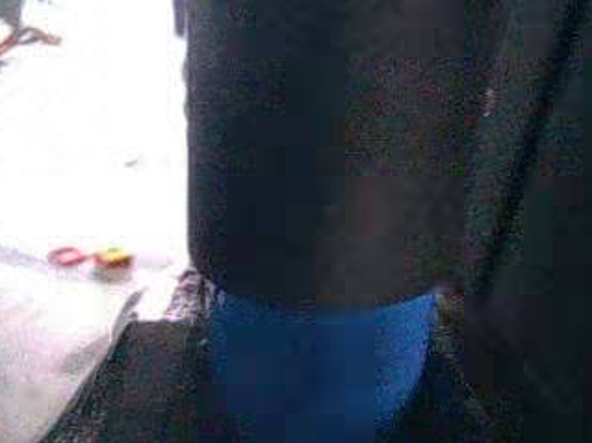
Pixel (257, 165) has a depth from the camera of 59mm.
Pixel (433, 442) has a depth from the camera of 71mm.
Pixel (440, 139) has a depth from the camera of 61mm.
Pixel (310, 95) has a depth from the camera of 57mm.
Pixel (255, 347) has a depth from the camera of 64mm.
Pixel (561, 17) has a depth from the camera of 659mm.
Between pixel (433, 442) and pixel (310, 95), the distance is 35mm.
